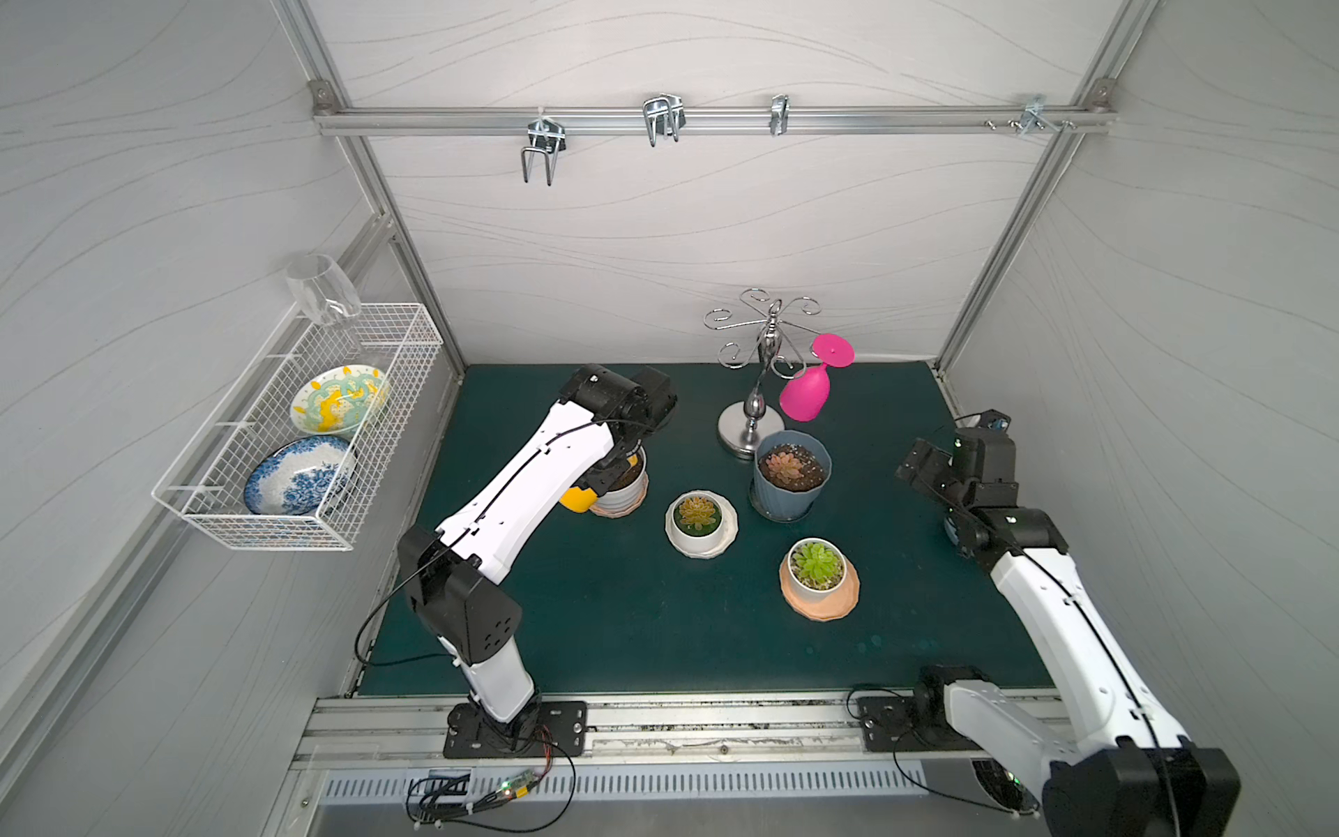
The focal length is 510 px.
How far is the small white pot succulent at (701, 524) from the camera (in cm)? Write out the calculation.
Real span ≈ 12.1 cm
Opposite edges: (701, 490), (701, 559)
Span in pixels = 559 - 490 = 69 px
Distance = focal length × real span / span in pixels = 510 × 12.1 / 69 = 89.4 cm
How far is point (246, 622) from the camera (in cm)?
64.9
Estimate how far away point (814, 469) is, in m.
0.950
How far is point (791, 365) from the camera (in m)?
0.841
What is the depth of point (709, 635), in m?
0.840
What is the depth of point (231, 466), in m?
0.599
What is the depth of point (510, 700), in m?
0.618
